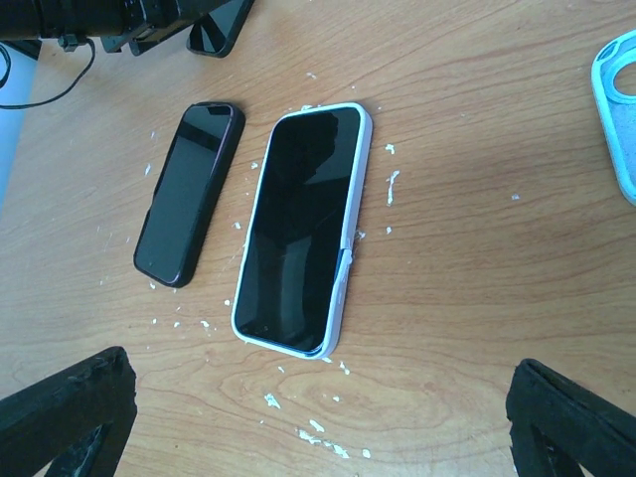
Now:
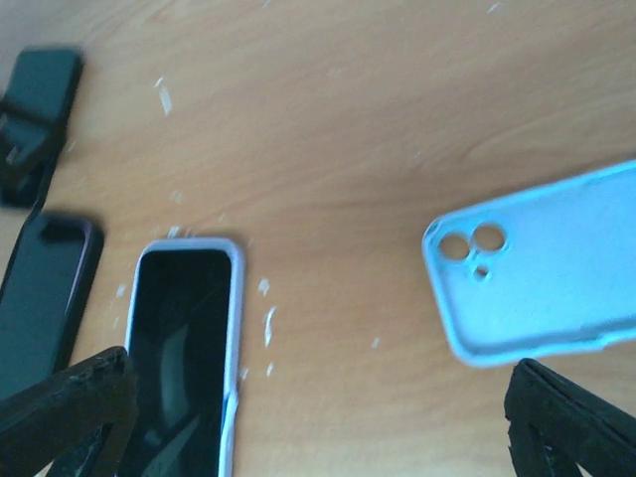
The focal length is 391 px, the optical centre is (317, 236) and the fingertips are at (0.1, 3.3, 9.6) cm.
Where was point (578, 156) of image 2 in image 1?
out of view
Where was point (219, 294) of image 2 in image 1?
[345, 150]
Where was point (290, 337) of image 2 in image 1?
[413, 198]
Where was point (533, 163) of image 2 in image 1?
out of view
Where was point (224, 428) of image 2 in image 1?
[336, 279]
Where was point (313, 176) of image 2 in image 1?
[455, 31]
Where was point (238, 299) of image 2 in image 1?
[362, 157]
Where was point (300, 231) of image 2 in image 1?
[434, 90]
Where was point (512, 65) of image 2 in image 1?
out of view
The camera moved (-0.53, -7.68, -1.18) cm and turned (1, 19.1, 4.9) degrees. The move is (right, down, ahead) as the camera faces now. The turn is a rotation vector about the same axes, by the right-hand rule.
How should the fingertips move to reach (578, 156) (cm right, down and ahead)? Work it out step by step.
Match in image 1: out of view, so can't triangulate
Estimated depth ≈ 19.9 cm
Right of the camera ≈ 13.5 cm
Down from the camera ≈ -4.2 cm
From the fingertips = (right, down, depth) − fingertips = (13.5, -4.2, 19.9) − (0.1, 3.3, 9.6) = (13.4, -7.5, 10.3) cm
Between the fingers? no
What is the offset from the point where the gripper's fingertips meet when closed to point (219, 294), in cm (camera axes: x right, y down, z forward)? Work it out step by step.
Match in image 1: (345, 150)
Lens distortion: small
Corrected for the turn = (345, 150) rotated by (-1, -19.1, -4.9) degrees = (205, 158)
Disparity in y = 158 − 294 = -136 px
Pixels from centre = 158 − 236 = -78 px
Depth = (focal length × move down − pixels from centre × move ahead) ÷ disparity = (391 × (-7.68) − (-78) × (-1.18)) ÷ (-136) = (-3002.88 − 92.04) ÷ (-136) = -3094.92 ÷ (-136) = 22.8 cm
Right of the camera = (x − centre x) × depth ÷ focal length = (219 − 317) × 22.8 ÷ 391 = -5.7 cm
Down from the camera = (y − centre y) × depth ÷ focal length = (294 − 236) × 22.8 ÷ 391 = 3.4 cm
From the fingertips = (right, down, depth) − fingertips = (-5.7, 3.4, 22.8) − (0.1, 3.3, 9.6) = (-5.8, 0.1, 13.2) cm
Between the fingers? no
